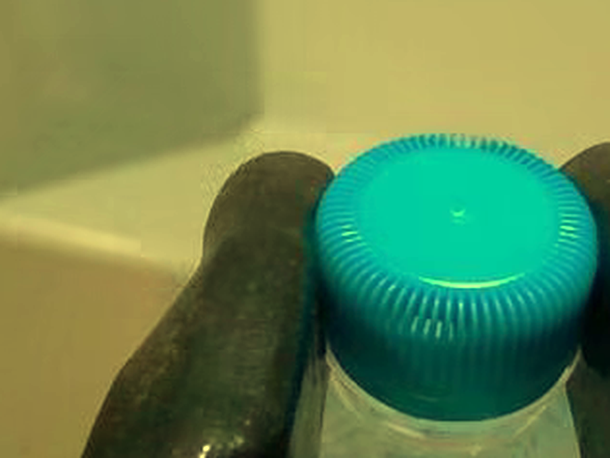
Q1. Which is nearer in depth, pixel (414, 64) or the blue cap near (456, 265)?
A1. blue cap near (456, 265)

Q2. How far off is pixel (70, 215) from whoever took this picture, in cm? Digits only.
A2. 24.1

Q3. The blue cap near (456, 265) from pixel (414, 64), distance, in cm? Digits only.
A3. 17.1

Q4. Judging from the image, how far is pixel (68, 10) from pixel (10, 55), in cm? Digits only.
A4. 2.4

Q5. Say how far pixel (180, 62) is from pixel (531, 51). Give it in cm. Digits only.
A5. 11.8

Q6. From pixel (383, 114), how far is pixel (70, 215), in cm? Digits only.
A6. 10.1

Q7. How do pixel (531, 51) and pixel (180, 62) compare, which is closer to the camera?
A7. pixel (531, 51)

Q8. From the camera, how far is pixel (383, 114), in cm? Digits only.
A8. 24.7

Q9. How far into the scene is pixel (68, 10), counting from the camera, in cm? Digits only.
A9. 26.5

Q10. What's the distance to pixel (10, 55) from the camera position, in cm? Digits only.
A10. 26.5

